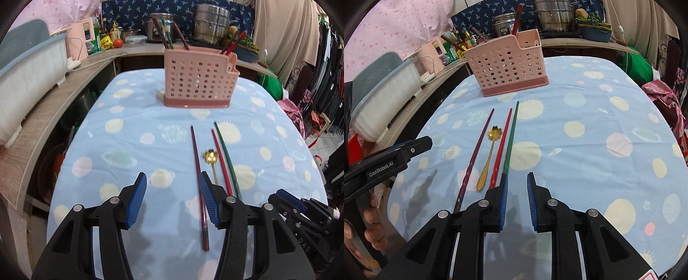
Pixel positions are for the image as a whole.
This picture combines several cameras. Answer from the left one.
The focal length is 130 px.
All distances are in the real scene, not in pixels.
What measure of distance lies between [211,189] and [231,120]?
0.25 metres

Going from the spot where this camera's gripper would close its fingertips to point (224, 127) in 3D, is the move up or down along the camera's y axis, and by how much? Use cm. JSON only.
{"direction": "up", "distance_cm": 6.3}

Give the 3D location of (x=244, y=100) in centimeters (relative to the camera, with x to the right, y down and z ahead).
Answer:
(23.9, -13.2, 37.8)

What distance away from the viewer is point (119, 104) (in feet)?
1.08

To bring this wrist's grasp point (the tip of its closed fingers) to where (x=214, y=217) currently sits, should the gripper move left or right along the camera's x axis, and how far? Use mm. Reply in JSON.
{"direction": "right", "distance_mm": 27}

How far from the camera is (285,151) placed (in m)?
0.24

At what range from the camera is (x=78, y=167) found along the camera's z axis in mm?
204

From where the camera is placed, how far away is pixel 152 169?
0.21 meters

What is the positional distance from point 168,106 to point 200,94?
0.09 m

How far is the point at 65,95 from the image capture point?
0.826ft

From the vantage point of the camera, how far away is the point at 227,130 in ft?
0.92

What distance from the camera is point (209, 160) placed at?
0.740 ft

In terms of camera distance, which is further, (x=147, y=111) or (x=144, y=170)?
(x=147, y=111)

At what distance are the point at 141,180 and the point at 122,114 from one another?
0.24 meters

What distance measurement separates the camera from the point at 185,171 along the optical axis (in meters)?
0.22

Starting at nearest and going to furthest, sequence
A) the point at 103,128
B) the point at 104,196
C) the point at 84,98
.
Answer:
the point at 104,196
the point at 103,128
the point at 84,98

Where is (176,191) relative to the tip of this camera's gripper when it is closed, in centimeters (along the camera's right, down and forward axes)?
(0.7, 4.4, 6.3)

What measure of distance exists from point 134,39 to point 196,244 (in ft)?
3.30

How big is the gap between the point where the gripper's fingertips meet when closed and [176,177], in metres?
0.08

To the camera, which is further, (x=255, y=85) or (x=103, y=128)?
(x=255, y=85)

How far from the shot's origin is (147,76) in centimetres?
45.4

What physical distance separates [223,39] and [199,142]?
92.7cm

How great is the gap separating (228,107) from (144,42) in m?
0.78

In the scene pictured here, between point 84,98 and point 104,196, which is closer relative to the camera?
point 104,196

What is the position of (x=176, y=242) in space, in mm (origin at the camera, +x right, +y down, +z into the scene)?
(6, 142, 142)

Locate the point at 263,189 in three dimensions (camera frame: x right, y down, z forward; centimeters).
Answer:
(16.9, 9.1, 19.1)

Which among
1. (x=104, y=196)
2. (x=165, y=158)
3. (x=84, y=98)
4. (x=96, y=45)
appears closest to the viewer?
(x=104, y=196)
